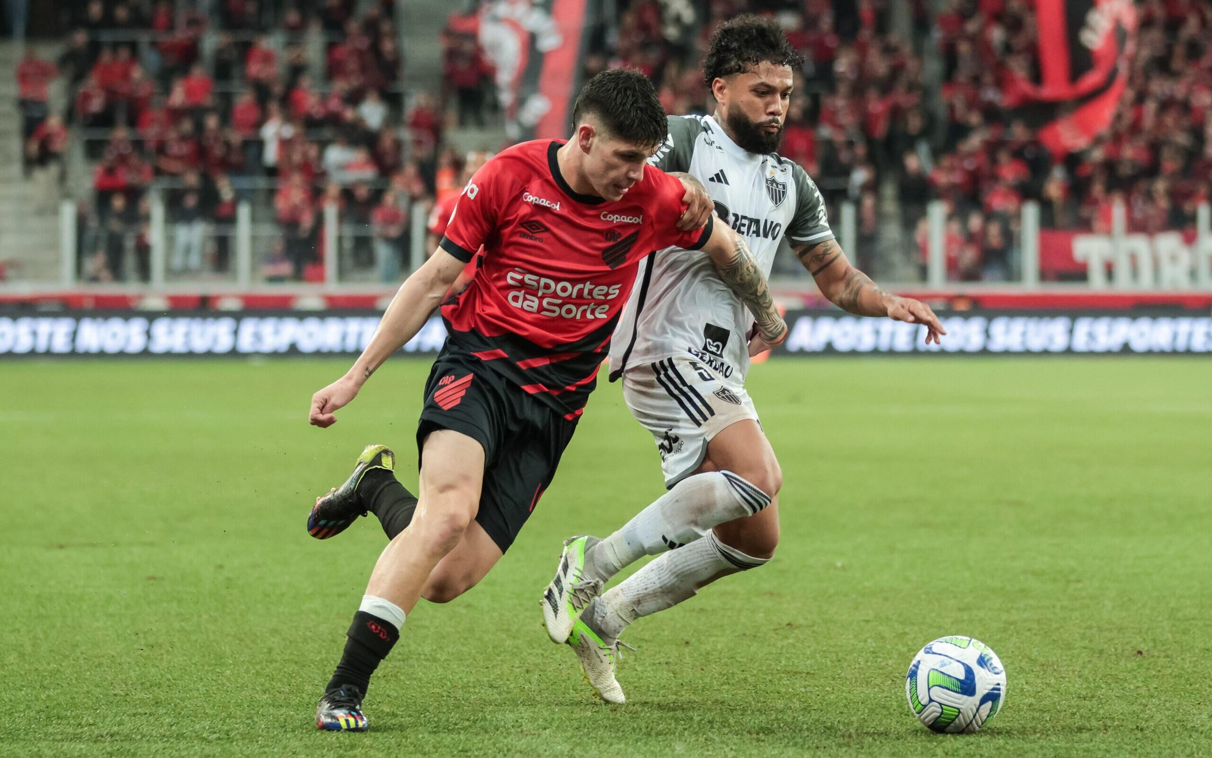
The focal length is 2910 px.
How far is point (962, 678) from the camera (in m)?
8.32
